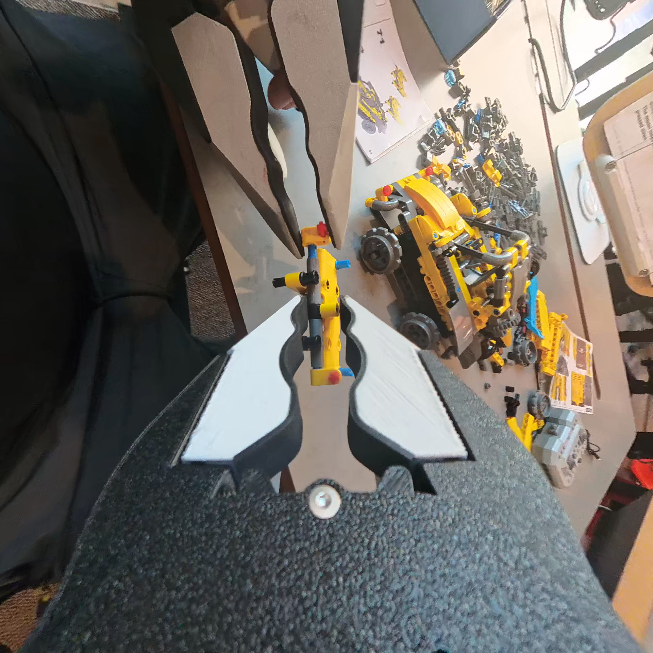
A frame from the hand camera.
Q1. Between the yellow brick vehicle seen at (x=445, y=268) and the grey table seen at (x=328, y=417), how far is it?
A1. 15.3 cm.

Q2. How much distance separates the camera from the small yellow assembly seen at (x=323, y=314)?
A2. 13.5 cm.

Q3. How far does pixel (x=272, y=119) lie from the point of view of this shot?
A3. 21.2 cm.

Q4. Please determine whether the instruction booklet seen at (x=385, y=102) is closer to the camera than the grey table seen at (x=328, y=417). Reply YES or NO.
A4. NO.

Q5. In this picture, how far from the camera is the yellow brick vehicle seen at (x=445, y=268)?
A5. 22.4 cm.

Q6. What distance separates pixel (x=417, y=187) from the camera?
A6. 23.4 cm.

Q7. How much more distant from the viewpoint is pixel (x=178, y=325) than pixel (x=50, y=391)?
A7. 8.7 cm.

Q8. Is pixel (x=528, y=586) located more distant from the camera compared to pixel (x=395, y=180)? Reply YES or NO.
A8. NO.

